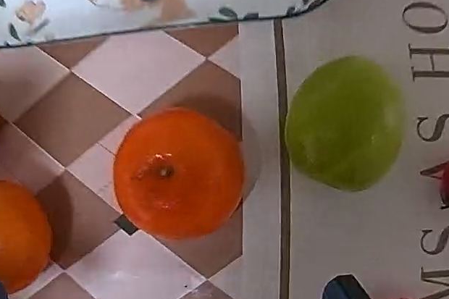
Width of the orange at (179, 174) please.
=> About 6.0 cm
Depth to the orange at (179, 174), please.
=> About 19.3 cm
